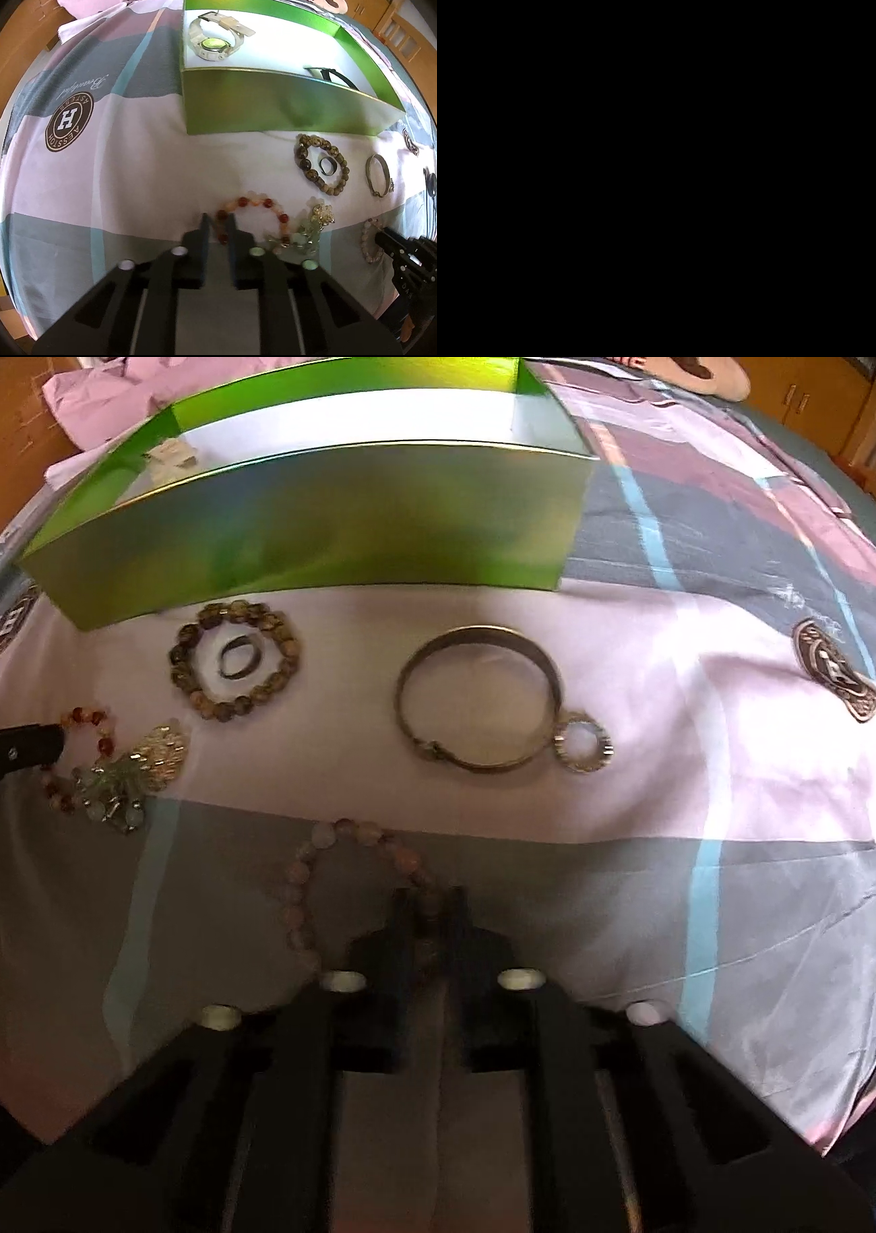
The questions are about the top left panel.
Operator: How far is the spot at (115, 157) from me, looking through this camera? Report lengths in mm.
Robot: The camera is 132 mm from the spot at (115, 157).
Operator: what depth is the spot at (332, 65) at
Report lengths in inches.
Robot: I'd estimate 8.2 in.
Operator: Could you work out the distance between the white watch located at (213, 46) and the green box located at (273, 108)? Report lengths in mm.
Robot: 119 mm or so.
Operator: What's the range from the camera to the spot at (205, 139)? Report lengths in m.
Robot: Around 0.145 m.
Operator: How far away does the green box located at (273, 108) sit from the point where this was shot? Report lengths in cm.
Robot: 11.7 cm or so.
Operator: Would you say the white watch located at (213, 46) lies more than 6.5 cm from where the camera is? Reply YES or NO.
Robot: YES
